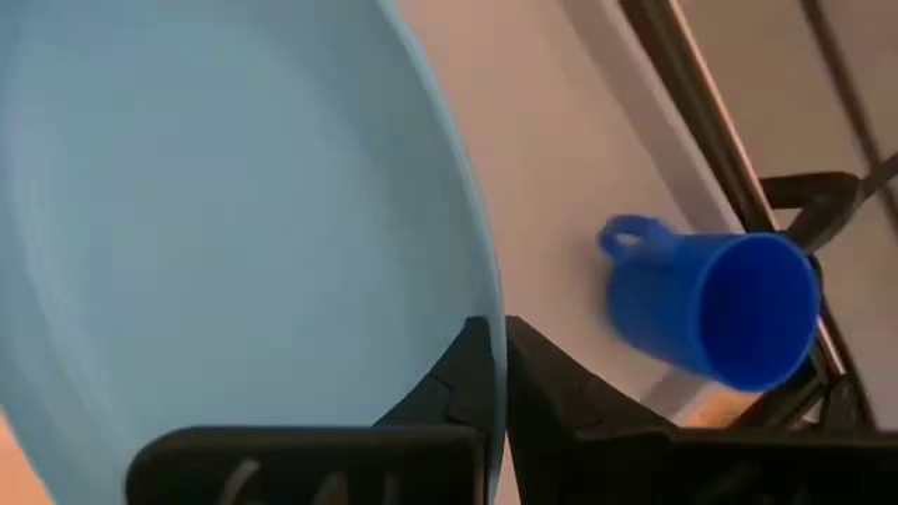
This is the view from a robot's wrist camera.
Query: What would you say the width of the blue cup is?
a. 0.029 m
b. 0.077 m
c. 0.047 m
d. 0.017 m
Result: b.
